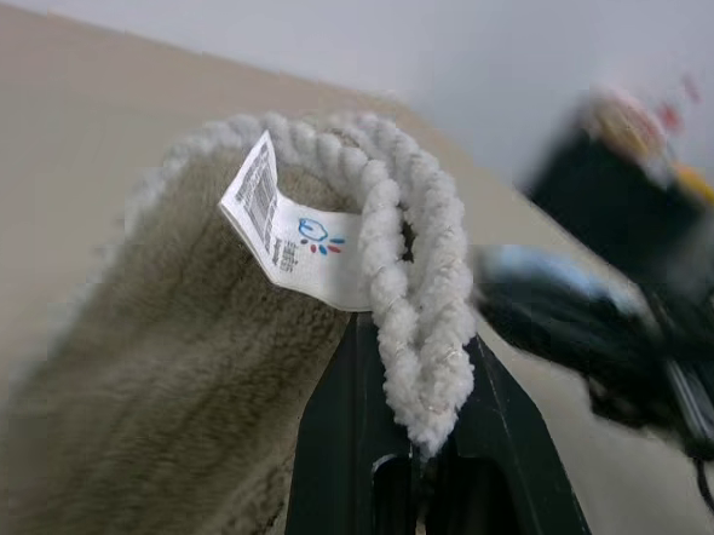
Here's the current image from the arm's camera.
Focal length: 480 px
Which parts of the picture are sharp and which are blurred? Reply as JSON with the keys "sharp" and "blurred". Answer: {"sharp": "the white twisted edging and the tag near the gripper tip", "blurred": "the background and the dark objects on the right"}
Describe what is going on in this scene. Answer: A dark gripper is holding a fuzzy brownish-grey fabric item by its thick white twisted edge, with a white tag sticking out. Behind it is a plain beige surface against a pale background. Some dark, out-of-focus objects are on the right.
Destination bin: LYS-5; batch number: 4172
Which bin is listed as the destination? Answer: Bin LYS-5
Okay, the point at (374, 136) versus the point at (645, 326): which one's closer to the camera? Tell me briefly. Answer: Looks like the point at (374, 136).
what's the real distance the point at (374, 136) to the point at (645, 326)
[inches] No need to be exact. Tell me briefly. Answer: About 5 inches apart.
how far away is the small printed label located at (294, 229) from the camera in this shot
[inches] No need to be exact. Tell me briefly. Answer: 4 inches or so.
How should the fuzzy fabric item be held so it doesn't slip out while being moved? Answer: Keep a firm pinch on its thick corded edge and lift it slowly so the loose fabric doesn't snag.
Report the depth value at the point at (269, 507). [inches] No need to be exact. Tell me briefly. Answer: It's roughly 3 inches from the lens.
